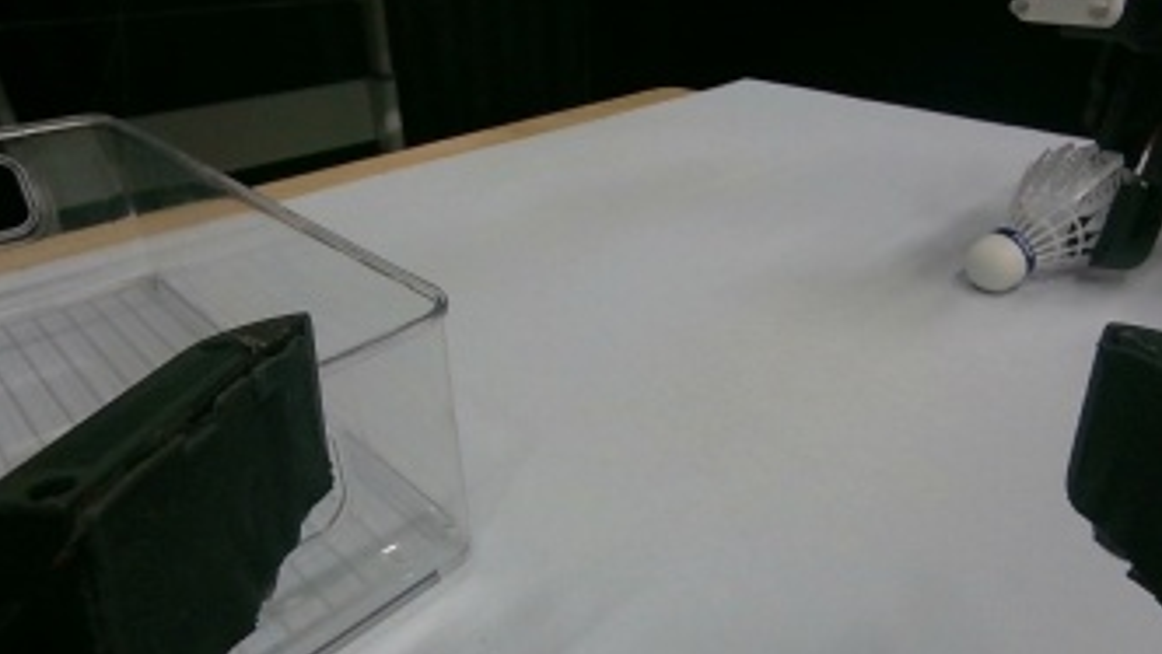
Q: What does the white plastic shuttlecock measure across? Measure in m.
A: 0.039
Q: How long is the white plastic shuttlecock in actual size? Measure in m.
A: 0.081
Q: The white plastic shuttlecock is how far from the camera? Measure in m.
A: 0.350
